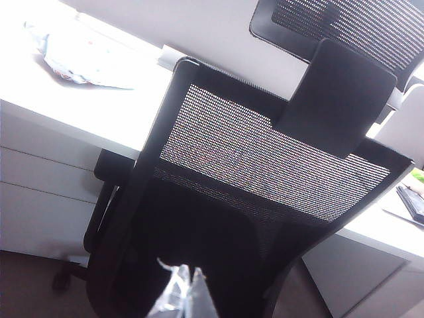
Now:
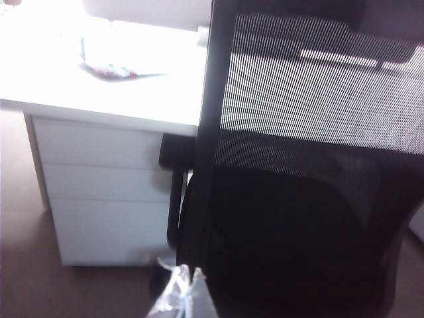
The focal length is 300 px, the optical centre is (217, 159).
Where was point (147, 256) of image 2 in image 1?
[57, 251]
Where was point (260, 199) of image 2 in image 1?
[178, 225]
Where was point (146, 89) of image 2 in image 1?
[99, 101]
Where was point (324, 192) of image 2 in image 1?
[232, 230]
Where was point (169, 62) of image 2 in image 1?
[128, 79]
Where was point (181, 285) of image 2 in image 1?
on the gripper
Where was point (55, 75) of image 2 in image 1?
[11, 64]
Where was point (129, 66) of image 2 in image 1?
[88, 77]
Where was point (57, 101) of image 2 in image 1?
[9, 96]
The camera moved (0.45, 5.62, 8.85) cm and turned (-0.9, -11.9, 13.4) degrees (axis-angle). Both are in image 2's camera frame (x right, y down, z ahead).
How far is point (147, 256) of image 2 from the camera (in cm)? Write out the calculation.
Same point in image 1: (57, 251)
Lens distortion: small
Without the rotation = (57, 251) rotated by (0.9, 11.9, -13.4) degrees = (152, 264)
Disparity in y = 264 - 256 = 8 px, too small to triangulate
Estimated depth ≈ 108.0 cm
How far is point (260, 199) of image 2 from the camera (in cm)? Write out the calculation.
Same point in image 1: (178, 225)
Lens distortion: small
Without the rotation = (178, 225) rotated by (0.9, 11.9, -13.4) degrees = (256, 220)
Disparity in y = 220 - 199 = 21 px
Pixels from centre = 220 - 159 = 61 px
Depth = (focal length * move down - pixels from centre * move ahead) / disparity = (300 * 5.62 - 61 * 8.85) / 21 = (1686 - 539.85) / 21 = 1146.15 / 21 = 54.6 cm
